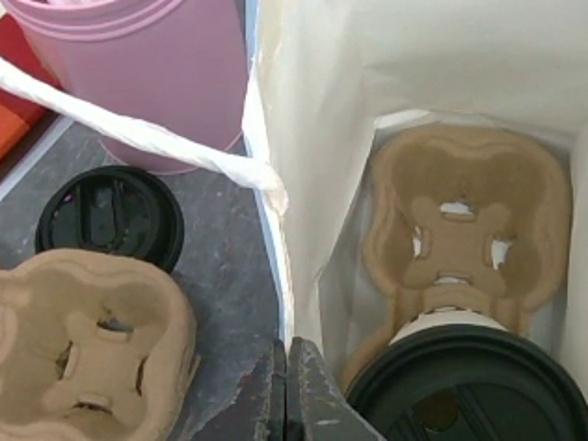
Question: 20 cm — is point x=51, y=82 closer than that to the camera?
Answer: No

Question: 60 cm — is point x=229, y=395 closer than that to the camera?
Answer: Yes

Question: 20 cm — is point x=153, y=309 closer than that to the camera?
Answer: No

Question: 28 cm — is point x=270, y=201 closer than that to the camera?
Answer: Yes

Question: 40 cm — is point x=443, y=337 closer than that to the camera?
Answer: Yes

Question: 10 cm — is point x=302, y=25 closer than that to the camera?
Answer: No

